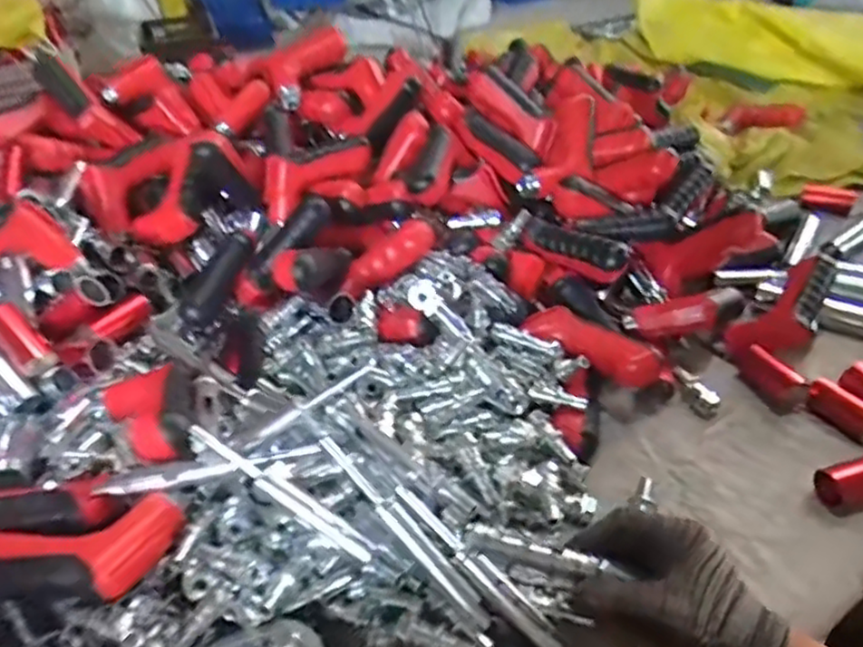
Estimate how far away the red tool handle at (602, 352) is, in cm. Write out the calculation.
Edge pixels: (531, 314), (660, 378)
Physical size: about 12.6 cm
Apparent size = sqrt((660 - 531)^2 + (378 - 314)^2) = 144 px
Focal length: about 690 px
Distance = focal length * physical size / apparent size = 690 * 12.6 / 144 = 60.4 cm
